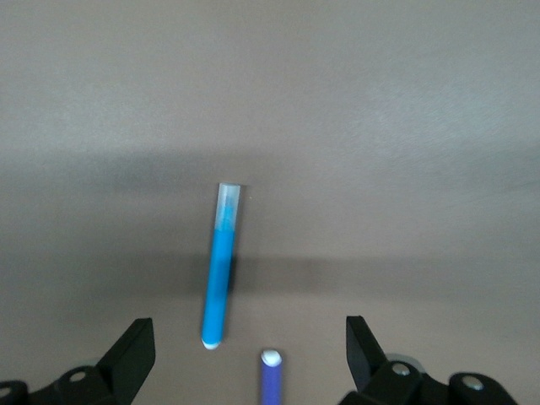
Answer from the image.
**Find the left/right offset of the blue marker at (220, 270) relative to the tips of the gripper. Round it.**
Around 0.03 m to the left.

